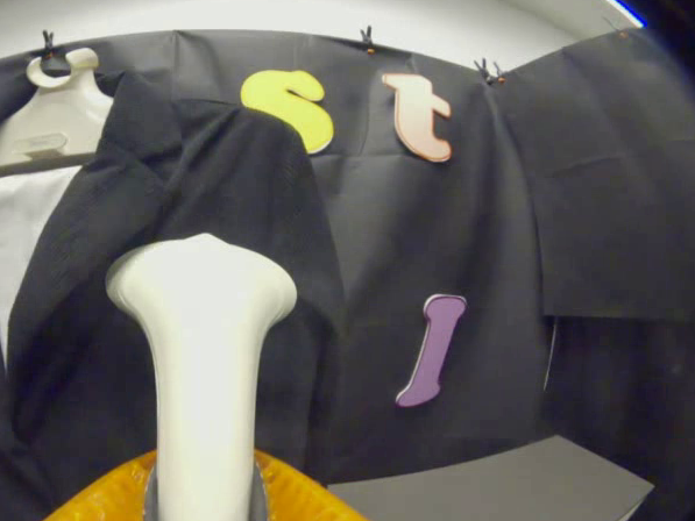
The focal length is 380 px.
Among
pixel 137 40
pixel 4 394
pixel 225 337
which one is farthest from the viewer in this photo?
pixel 137 40

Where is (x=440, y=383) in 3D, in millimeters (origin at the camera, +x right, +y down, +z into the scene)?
(249, 327, 888)

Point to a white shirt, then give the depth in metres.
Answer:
(22,229), 0.182 metres

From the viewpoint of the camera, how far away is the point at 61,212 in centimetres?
17.9

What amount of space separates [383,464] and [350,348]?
0.37 metres

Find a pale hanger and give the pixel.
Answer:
[55, 120]

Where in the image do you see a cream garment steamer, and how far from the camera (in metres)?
[201, 392], 0.110 metres

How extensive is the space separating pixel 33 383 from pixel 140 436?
0.270 feet

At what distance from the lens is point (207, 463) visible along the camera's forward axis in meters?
0.09

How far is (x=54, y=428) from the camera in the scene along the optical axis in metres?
0.17

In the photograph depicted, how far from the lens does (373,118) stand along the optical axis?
827 millimetres

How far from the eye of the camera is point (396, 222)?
0.81 metres

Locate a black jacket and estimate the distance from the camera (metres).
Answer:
[99,259], 0.175 metres

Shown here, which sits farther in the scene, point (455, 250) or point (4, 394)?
point (455, 250)

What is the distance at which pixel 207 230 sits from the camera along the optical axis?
0.774 ft

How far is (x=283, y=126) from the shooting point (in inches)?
11.87

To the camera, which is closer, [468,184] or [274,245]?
[274,245]

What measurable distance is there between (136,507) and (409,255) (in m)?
0.78

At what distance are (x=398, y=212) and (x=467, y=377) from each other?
19.15 inches

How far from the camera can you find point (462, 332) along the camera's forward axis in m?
0.91

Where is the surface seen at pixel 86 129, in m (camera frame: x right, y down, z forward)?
(-0.179, -0.123, 0.222)
